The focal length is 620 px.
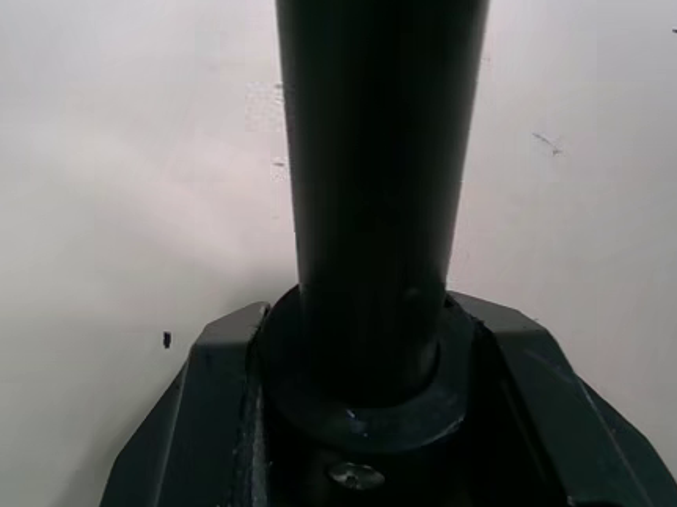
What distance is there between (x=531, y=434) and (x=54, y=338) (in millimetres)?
78

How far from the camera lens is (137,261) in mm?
114

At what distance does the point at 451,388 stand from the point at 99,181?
8.8 centimetres

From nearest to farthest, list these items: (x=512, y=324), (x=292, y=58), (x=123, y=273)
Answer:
(x=292, y=58)
(x=512, y=324)
(x=123, y=273)

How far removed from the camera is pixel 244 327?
7.8cm

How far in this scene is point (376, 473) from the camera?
72 millimetres

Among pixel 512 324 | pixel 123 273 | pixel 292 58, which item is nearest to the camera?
pixel 292 58

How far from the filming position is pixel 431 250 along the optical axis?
0.206ft

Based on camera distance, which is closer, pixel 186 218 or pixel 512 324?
pixel 512 324

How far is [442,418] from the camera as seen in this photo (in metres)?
0.072

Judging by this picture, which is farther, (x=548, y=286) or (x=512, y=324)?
(x=548, y=286)

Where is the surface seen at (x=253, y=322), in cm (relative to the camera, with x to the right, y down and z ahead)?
(-1.1, 0.9, 7.9)

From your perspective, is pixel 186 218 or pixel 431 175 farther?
pixel 186 218

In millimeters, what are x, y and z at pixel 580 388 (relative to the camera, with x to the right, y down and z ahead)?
(25, 14, 67)

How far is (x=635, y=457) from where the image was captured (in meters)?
0.063

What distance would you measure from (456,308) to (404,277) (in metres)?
0.020

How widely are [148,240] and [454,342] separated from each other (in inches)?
2.60

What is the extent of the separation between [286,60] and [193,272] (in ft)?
0.216

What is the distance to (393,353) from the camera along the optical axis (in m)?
0.068

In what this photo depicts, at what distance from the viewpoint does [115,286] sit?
110 mm

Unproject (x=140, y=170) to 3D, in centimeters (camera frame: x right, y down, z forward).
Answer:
(-4.2, -1.8, 13.0)

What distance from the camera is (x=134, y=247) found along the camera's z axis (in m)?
0.116
